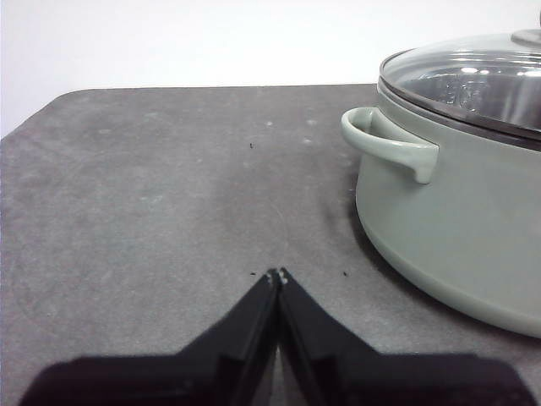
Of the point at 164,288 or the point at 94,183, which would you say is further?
the point at 94,183

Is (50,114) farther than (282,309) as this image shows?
Yes

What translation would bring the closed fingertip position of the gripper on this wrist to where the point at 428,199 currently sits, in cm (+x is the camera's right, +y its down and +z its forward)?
(9.3, -3.0, 10.2)

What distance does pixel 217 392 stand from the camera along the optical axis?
0.175 feet

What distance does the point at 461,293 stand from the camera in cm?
24.1

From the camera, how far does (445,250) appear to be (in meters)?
0.238

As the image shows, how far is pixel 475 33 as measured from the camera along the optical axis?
0.721m

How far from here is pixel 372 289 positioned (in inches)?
11.39

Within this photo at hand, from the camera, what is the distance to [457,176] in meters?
0.215

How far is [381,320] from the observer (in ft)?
0.869

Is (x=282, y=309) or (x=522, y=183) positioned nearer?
(x=282, y=309)

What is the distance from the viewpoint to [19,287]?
0.958 ft

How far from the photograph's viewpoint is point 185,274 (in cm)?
30.3

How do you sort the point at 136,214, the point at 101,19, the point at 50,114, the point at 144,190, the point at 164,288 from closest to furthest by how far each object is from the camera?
1. the point at 164,288
2. the point at 136,214
3. the point at 144,190
4. the point at 50,114
5. the point at 101,19

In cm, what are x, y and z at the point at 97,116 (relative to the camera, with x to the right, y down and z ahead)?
(-28.4, -13.9, 61.2)

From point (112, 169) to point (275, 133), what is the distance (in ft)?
0.728

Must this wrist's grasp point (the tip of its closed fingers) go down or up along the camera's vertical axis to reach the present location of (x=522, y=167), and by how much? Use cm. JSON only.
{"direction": "up", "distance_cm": 4.5}

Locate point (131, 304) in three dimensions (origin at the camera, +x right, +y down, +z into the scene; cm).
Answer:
(-10.5, 7.2, 27.8)

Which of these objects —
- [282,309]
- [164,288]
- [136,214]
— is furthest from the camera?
[136,214]

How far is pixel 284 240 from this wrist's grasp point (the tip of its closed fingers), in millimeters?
208

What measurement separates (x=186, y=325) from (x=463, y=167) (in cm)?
19.9

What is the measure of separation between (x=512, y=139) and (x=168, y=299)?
23.8cm

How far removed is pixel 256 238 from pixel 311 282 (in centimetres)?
7.2

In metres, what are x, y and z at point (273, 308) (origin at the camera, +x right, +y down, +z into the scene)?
(-0.001, 0.030, 0.110)

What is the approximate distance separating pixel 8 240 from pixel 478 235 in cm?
37.1

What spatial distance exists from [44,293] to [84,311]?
0.041 m

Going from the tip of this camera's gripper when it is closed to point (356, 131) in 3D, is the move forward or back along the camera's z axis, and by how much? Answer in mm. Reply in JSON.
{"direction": "forward", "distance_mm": 103}
